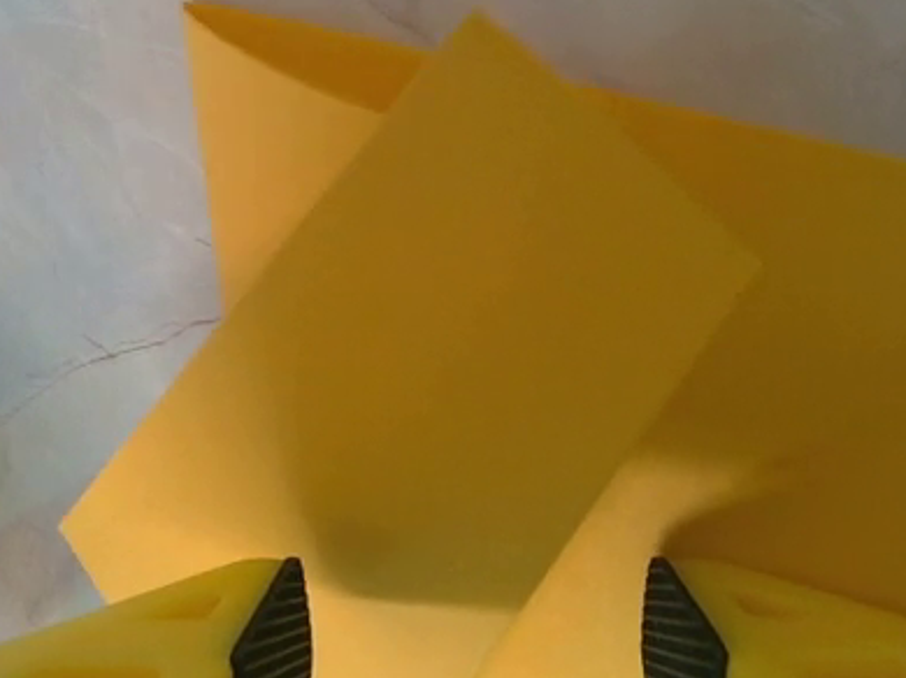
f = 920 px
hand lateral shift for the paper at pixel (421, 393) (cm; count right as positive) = -0.5
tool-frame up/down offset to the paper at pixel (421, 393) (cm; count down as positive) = -2.2
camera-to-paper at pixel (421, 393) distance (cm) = 8.7
